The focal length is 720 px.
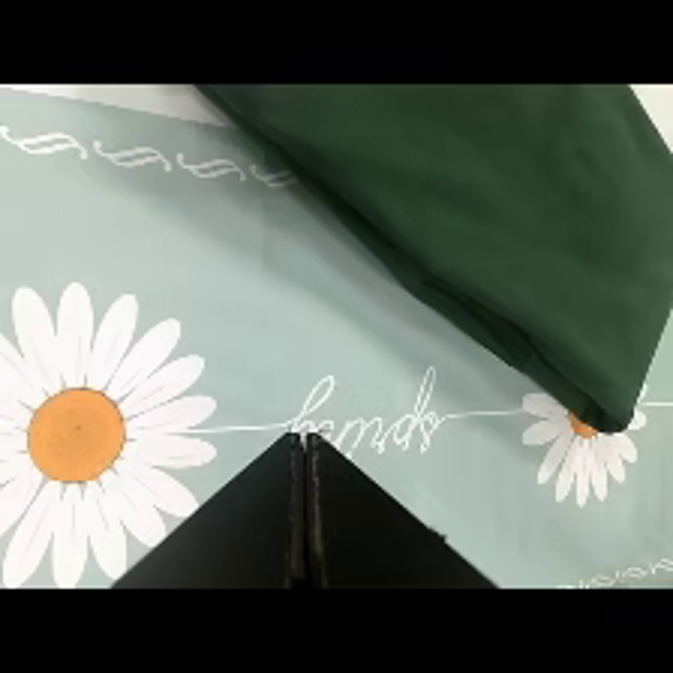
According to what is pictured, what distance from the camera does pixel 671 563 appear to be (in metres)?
0.501

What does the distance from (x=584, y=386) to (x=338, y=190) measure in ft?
0.641

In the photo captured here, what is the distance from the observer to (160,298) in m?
0.306

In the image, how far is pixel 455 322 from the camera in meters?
0.392

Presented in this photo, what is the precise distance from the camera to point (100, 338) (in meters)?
0.293

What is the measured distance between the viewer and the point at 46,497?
283mm

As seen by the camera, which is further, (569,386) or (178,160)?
(569,386)

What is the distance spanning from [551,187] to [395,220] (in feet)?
0.372

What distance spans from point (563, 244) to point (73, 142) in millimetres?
272

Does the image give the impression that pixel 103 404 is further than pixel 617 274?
No

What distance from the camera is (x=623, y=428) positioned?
455 mm

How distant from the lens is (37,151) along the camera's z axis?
278 millimetres

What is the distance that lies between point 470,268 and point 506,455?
0.374ft

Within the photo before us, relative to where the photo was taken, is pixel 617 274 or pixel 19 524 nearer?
pixel 19 524

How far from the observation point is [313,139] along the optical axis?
0.329 m

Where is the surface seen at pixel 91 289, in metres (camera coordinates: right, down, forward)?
(-0.089, -0.023, 0.291)

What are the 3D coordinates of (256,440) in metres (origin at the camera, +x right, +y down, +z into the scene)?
(-0.026, 0.042, 0.331)

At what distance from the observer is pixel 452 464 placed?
15.49 inches

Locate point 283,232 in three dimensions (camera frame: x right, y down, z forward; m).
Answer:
(-0.014, -0.054, 0.336)

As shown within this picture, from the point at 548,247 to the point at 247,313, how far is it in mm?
186

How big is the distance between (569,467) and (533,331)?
99 millimetres
